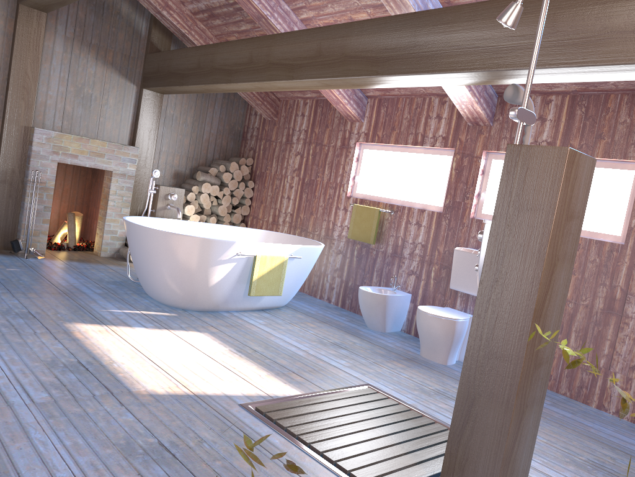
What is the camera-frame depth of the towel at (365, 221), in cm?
555.6
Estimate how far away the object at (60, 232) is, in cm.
653.9
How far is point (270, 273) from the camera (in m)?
4.69
